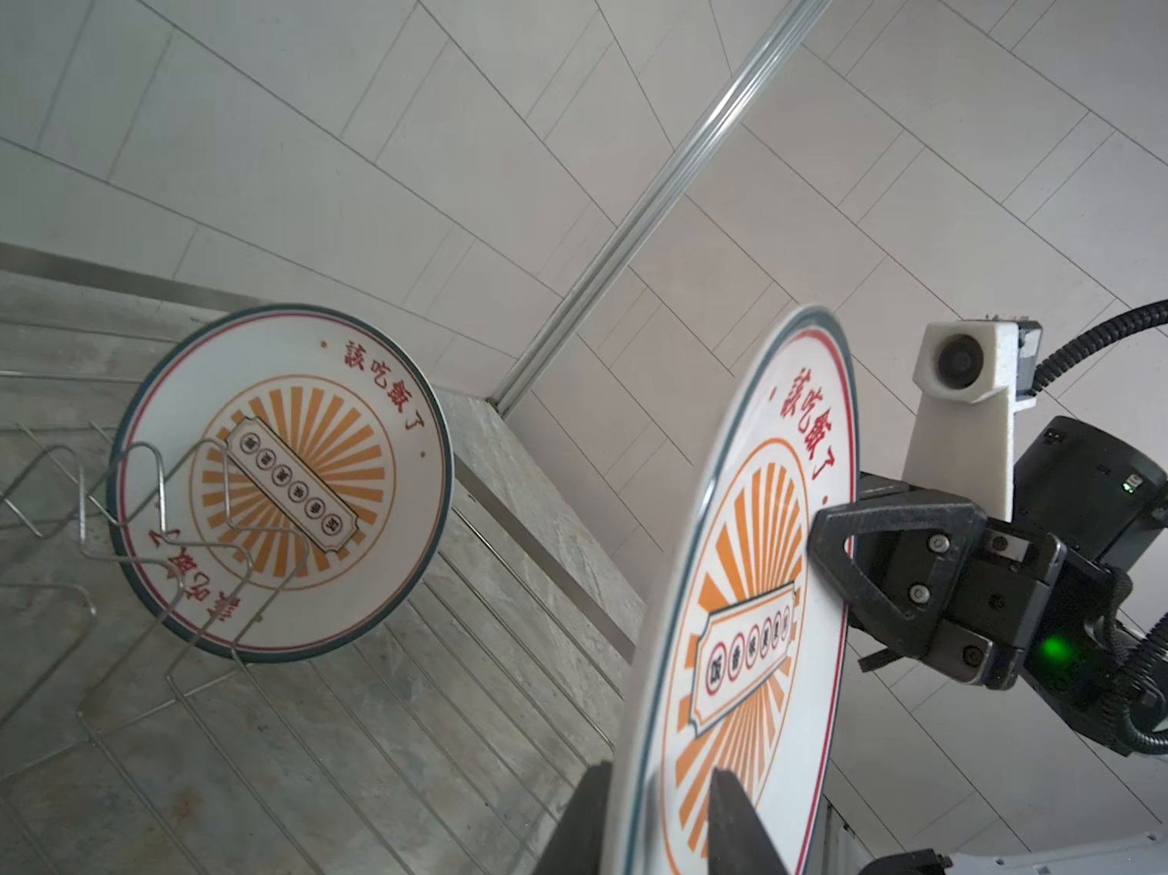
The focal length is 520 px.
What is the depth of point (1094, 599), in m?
0.271
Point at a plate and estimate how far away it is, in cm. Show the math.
Location: (311, 487)
Edges: (187, 339), (377, 622)
Apparent span = sqrt((377 - 187)^2 + (622 - 339)^2) = 341 px
Real span ≈ 17.3 cm
Depth = focal length * real span / apparent span = 520 * 17.3 / 341 = 26.4 cm
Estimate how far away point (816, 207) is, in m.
0.734
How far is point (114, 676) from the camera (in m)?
0.244
